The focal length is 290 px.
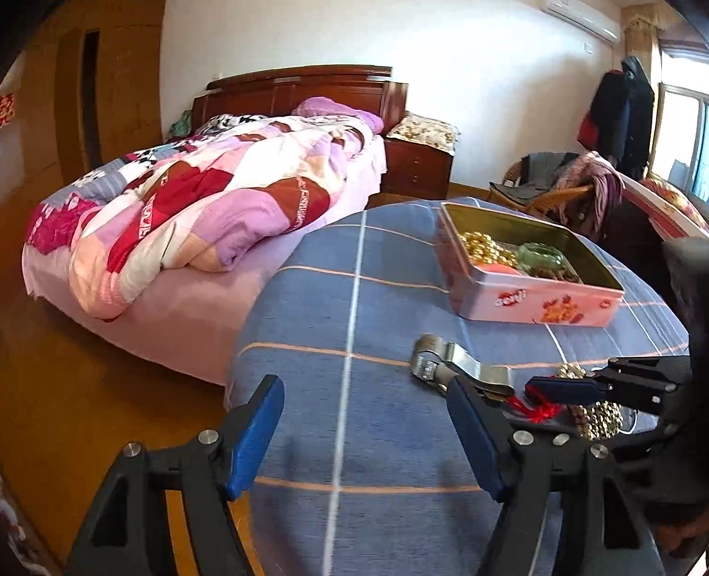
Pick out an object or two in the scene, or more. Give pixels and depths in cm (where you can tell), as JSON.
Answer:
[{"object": "pale bead necklace", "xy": [598, 417]}, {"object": "round table", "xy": [361, 310], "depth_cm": 22.1}, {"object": "patchwork quilt", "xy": [198, 207], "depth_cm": 49.9}, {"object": "silver metal-band watch", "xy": [454, 365]}, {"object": "red knotted cord", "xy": [538, 410]}, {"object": "pink tin", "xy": [533, 305], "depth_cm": 21.3}]

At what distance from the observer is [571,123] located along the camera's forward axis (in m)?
1.709

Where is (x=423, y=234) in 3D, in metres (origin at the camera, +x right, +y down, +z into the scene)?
(0.082, -0.064, 0.333)

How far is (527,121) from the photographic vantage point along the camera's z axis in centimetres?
185.4

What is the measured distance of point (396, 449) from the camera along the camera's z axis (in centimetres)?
13.2

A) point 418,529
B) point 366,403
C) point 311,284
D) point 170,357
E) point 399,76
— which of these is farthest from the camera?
point 399,76

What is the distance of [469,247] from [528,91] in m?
2.566

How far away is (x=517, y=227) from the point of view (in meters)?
0.324

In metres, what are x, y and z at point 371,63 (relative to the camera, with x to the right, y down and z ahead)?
(0.122, -1.908, 1.873)

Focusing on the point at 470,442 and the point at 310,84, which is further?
the point at 310,84

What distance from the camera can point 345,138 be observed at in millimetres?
1195

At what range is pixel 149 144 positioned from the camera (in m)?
2.315

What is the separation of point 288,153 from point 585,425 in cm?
92.3

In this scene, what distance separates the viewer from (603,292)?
198mm

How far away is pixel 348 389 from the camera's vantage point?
162mm

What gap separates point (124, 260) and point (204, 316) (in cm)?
25.5

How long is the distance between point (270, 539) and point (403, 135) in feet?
7.407

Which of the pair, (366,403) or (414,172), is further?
(414,172)
